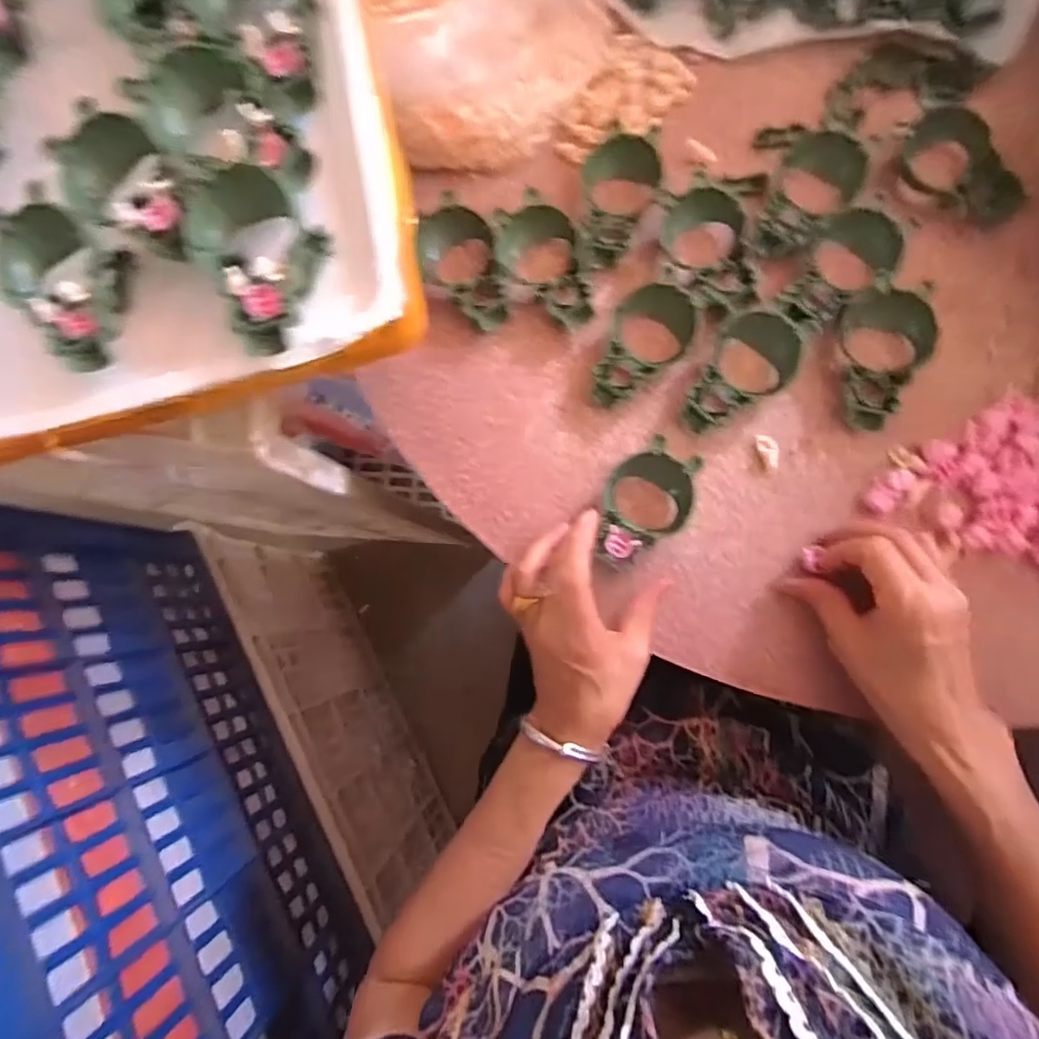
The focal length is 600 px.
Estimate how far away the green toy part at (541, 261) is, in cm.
43.9
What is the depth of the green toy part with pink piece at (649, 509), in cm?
41.0
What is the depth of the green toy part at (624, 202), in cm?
43.8
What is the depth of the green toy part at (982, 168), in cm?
41.7
